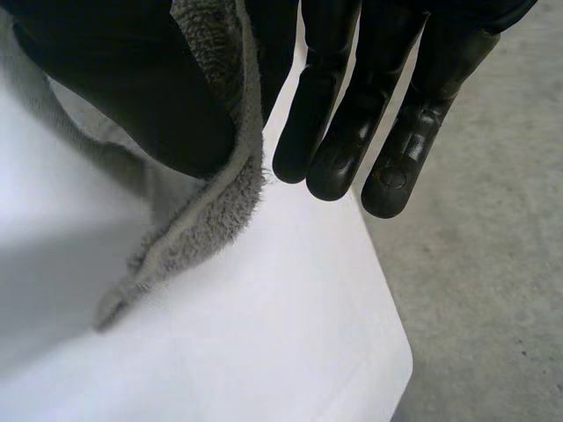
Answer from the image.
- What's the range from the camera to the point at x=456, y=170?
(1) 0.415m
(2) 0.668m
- (2) 0.668m
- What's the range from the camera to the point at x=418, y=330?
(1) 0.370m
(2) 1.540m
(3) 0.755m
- (3) 0.755m
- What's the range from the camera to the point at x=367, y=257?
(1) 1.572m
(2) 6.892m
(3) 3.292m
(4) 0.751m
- (4) 0.751m
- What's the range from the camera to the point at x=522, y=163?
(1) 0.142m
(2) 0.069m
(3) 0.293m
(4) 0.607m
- (4) 0.607m
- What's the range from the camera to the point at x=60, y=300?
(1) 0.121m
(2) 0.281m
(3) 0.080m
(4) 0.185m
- (2) 0.281m
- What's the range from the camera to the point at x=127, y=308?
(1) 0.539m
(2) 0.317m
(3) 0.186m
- (2) 0.317m
